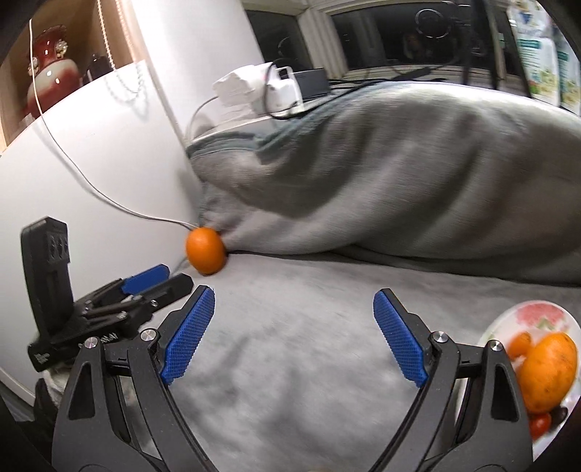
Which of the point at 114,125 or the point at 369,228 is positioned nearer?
the point at 369,228

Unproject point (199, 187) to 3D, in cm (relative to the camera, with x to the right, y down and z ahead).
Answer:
(-18.6, -8.4, 41.6)

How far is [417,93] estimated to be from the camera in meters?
0.140

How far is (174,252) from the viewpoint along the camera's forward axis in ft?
1.267

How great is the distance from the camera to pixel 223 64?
38.4cm

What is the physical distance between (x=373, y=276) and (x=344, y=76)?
90.0 centimetres

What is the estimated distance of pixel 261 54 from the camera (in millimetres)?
460

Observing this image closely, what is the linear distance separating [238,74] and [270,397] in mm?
363

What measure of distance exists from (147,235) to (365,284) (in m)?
0.358

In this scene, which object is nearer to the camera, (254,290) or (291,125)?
(291,125)

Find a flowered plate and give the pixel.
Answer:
(537, 312)

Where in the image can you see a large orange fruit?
(548, 370)

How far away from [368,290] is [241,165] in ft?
0.719

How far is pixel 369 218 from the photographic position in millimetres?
214

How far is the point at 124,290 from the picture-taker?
0.179 m

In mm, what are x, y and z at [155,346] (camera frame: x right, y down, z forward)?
(-51, 44, 64)

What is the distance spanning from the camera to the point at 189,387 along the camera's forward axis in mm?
192

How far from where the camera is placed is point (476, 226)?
0.156 m

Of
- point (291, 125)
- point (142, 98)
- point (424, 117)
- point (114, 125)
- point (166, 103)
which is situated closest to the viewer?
point (424, 117)
